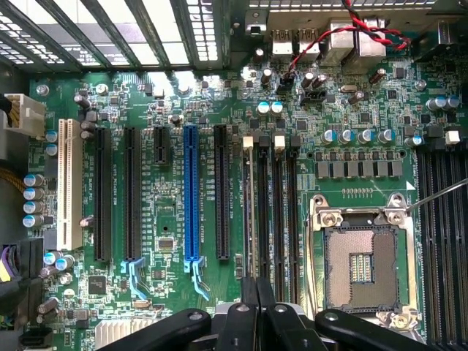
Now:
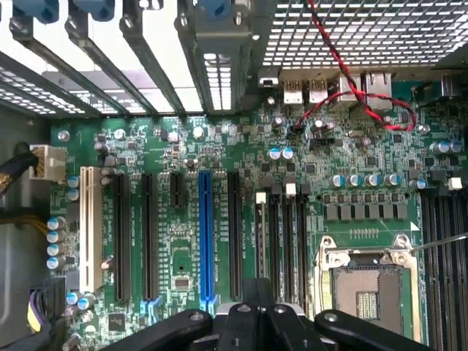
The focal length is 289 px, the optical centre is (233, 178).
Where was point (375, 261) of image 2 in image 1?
[369, 221]
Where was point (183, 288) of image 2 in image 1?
[168, 249]
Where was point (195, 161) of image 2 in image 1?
[181, 116]
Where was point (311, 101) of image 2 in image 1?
[301, 51]
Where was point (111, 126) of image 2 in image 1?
[93, 80]
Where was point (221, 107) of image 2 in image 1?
[207, 58]
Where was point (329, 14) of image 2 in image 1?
out of view
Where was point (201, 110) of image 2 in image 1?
[187, 62]
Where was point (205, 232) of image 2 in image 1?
[190, 189]
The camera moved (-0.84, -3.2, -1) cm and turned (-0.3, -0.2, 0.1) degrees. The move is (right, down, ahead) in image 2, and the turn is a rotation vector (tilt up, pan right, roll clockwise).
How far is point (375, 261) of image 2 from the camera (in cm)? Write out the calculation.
Same point in image 1: (369, 221)
Lens distortion: small
Without the rotation = (369, 221) rotated by (0.3, 0.2, -0.1) degrees = (370, 219)
Shift in y = 219 − 261 = -42 px
Pixels from centre = 219 − 178 = 41 px
Depth = (focal length × move down − pixels from centre × move ahead) ÷ shift = (289 × (-3.2) − 41 × (-1)) ÷ (-42) = (-924.8 − (-41)) ÷ (-42) = -883.8 ÷ (-42) = 21.0 cm
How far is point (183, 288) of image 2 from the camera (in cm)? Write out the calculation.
Same point in image 1: (168, 249)
Lens distortion: small
Without the rotation = (168, 249) rotated by (0.3, 0.2, -0.1) degrees = (169, 247)
Shift in y = 247 − 288 = -41 px
Pixels from centre = 247 − 178 = 69 px
Depth = (focal length × move down − pixels from centre × move ahead) ÷ shift = (289 × (-3.2) − 69 × (-1)) ÷ (-41) = (-924.8 − (-69)) ÷ (-41) = -855.8 ÷ (-41) = 20.9 cm
